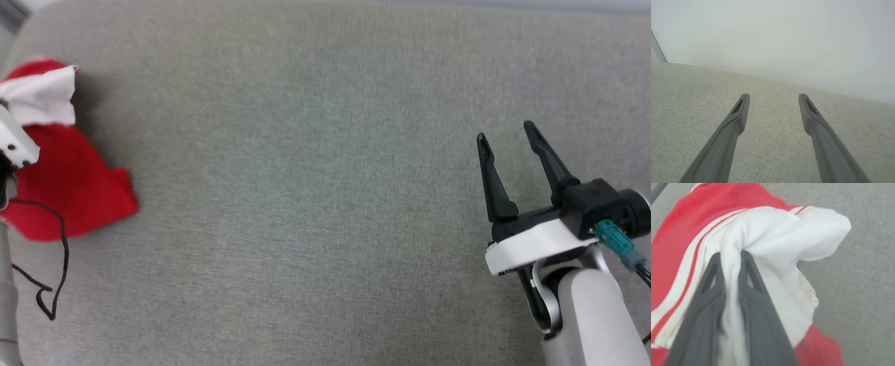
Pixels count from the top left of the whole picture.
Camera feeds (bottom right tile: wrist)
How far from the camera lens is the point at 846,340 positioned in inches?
8.25

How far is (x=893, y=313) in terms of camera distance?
0.725 feet

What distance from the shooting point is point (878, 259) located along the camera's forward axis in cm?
24.0

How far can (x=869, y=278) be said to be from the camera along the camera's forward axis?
23.1cm

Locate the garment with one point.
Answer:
(666, 267)

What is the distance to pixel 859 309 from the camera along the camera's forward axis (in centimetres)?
22.0

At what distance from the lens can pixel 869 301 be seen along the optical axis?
223mm

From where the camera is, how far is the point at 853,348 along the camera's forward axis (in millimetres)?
208

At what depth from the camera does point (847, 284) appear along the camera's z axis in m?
0.227

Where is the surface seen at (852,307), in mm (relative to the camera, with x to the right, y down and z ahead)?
(71, 29, 220)
